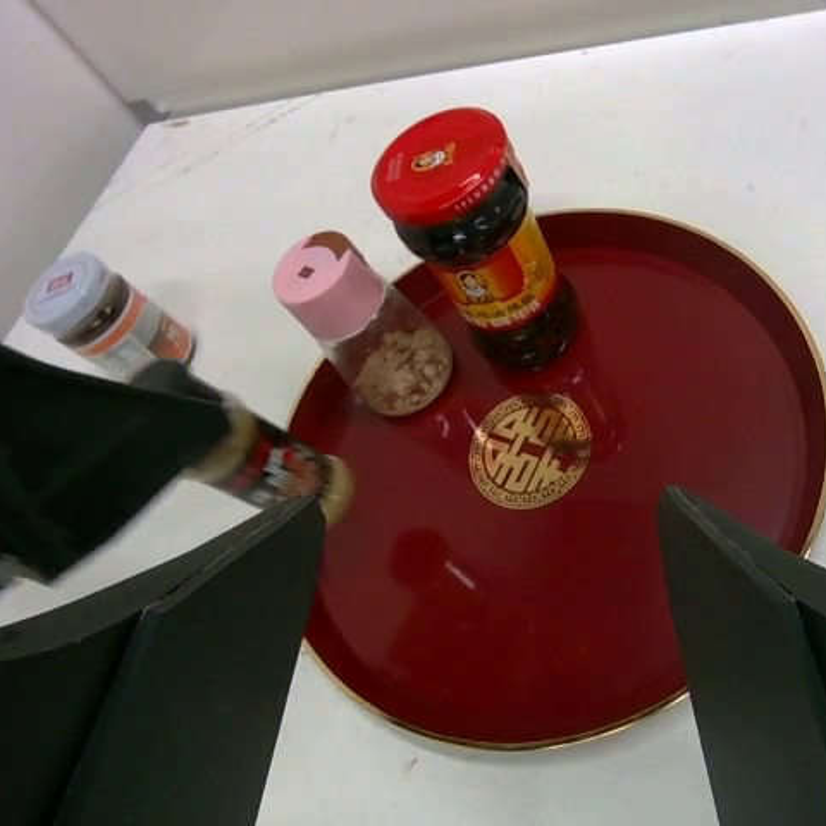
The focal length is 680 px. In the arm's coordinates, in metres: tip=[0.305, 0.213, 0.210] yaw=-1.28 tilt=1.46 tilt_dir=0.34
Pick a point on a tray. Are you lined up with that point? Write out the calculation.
Tray: at (491, 610)
Going straight down, the gripper lands at: (652, 677)
Gap right in the image: about -0.075 m
Gap up in the image: about 0.038 m
Image right, in the arm's axes = (cos(yaw), sin(yaw)) = (cos(-1.28), sin(-1.28)) = (0.287, -0.958)
Image up, in the arm's axes = (-sin(yaw), cos(yaw)) = (0.958, 0.287)
Move = gap right * image right + gap up * image up = -0.075 * (0.287, -0.958) + 0.038 * (0.958, 0.287) = (0.015, 0.083) m
Goal = tip + move = (0.305, 0.213) + (0.015, 0.083) = (0.320, 0.296) m
Distance to move = sqrt(0.015^2 + 0.083^2) = 0.084 m
Lined up (within 0.02 m)? 0.084 >= 0.02, so no
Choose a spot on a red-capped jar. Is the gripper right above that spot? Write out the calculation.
Red-capped jar: at (448, 181)
Going straight down, the gripper lands at: (652, 677)
Gap right in the image: about -0.037 m
Gap up in the image: about 0.175 m
Image right, in the arm's axes = (cos(yaw), sin(yaw)) = (cos(-1.28), sin(-1.28)) = (0.287, -0.958)
Image up, in the arm's axes = (-sin(yaw), cos(yaw)) = (0.958, 0.287)
Move = gap right * image right + gap up * image up = -0.037 * (0.287, -0.958) + 0.175 * (0.958, 0.287) = (0.157, 0.086) m
Goal = tip + move = (0.305, 0.213) + (0.157, 0.086) = (0.462, 0.299) m
Distance to move = sqrt(0.157^2 + 0.086^2) = 0.179 m
Lined up (within 0.02 m)? 0.179 >= 0.02, so no
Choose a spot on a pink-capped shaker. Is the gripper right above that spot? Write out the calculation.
Pink-capped shaker: at (382, 345)
Going straight down, the gripper lands at: (652, 677)
Gap right in the image: about -0.112 m
Gap up in the image: about 0.167 m
Image right, in the arm's axes = (cos(yaw), sin(yaw)) = (cos(-1.28), sin(-1.28)) = (0.287, -0.958)
Image up, in the arm's axes = (-sin(yaw), cos(yaw)) = (0.958, 0.287)
Move = gap right * image right + gap up * image up = -0.112 * (0.287, -0.958) + 0.167 * (0.958, 0.287) = (0.128, 0.155) m
Goal = tip + move = (0.305, 0.213) + (0.128, 0.155) = (0.433, 0.368) m
Distance to move = sqrt(0.128^2 + 0.155^2) = 0.201 m
Lined up (within 0.02 m)? 0.201 >= 0.02, so no
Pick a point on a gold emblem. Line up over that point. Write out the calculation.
Gold emblem: at (532, 446)
Going straight down, the gripper lands at: (652, 677)
Gap right in the image: about -0.050 m
Gap up in the image: about 0.123 m
Image right, in the arm's axes = (cos(yaw), sin(yaw)) = (cos(-1.28), sin(-1.28)) = (0.287, -0.958)
Image up, in the arm's axes = (-sin(yaw), cos(yaw)) = (0.958, 0.287)
Move = gap right * image right + gap up * image up = -0.050 * (0.287, -0.958) + 0.123 * (0.958, 0.287) = (0.103, 0.083) m
Goal = tip + move = (0.305, 0.213) + (0.103, 0.083) = (0.408, 0.296) m
Distance to move = sqrt(0.103^2 + 0.083^2) = 0.132 m
Lined up to begin with (within 0.02 m)? 0.132 >= 0.02, so no
